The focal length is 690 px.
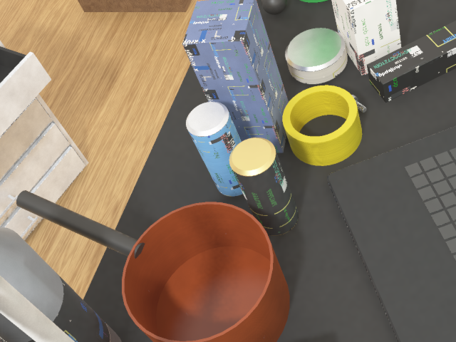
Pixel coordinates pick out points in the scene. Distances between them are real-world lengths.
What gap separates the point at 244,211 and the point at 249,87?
0.157 meters

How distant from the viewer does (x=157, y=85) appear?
227.3 cm

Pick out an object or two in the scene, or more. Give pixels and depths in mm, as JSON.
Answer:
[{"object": "pot", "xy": [192, 272], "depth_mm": 846}, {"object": "box", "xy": [238, 67], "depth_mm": 802}]

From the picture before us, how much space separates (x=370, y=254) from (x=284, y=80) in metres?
0.323

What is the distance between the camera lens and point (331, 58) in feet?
3.122

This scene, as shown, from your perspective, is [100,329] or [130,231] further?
[130,231]

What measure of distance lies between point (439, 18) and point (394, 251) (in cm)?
39.0

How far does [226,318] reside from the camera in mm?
796

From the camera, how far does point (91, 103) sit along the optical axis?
7.580 ft

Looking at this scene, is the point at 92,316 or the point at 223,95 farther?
the point at 223,95

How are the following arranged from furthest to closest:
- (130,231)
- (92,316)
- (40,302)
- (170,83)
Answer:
(170,83) → (130,231) → (92,316) → (40,302)

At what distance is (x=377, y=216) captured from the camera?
811mm

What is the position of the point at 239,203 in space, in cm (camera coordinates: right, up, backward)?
(1.4, -4.2, -89.3)

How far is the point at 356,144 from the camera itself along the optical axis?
0.888 m

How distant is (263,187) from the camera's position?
76.5 cm

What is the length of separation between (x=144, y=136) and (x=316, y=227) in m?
1.373

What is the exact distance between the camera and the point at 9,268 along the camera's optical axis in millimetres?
617

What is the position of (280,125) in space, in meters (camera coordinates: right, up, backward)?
(0.069, 0.059, -0.908)
